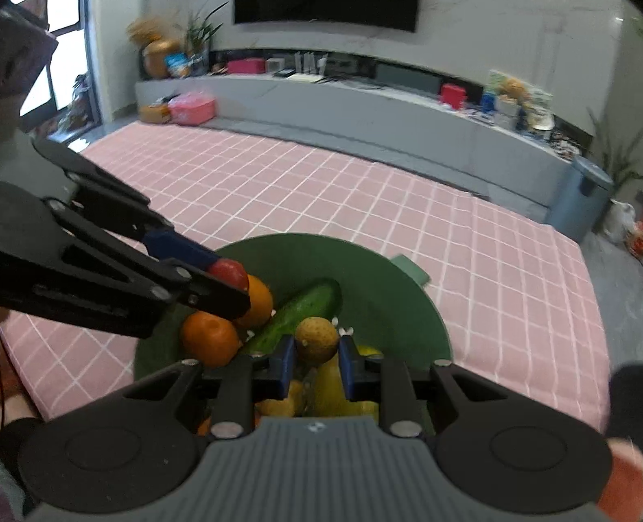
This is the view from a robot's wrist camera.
Is the distance from the camera to the small brown-yellow fruit at <317, 340> greater than the distance to the green bowl at <387, 293>? no
Is the distance from the camera to the cucumber at <306, 309> greater than the distance to the low grey counter at <363, 114>? no
Is the distance from the camera to point <272, 210> greater than the distance to point <396, 109>? no
Is the distance from the camera to point <405, 277> greater than the distance to point <96, 145>? no
Is the distance from the camera to point <508, 153> greater than the distance to point <182, 196>? yes
